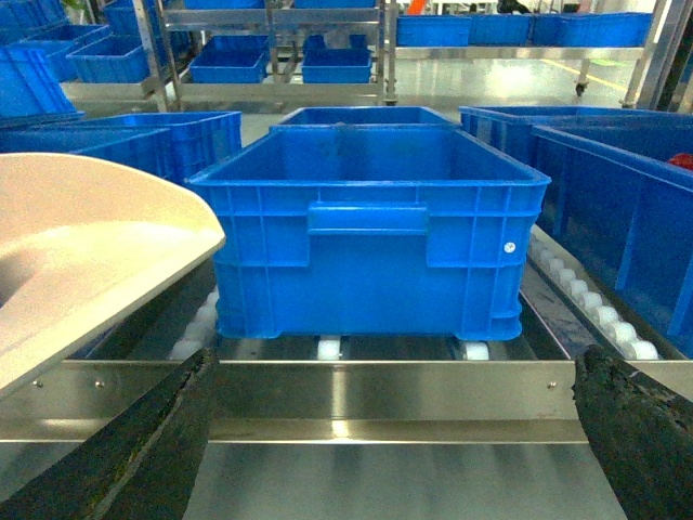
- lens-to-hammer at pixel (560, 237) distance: not in this picture
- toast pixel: not visible
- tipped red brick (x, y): can't see any tipped red brick
- the blue crate at pixel (374, 232) approach depth from the fingertips: 26.1 centimeters
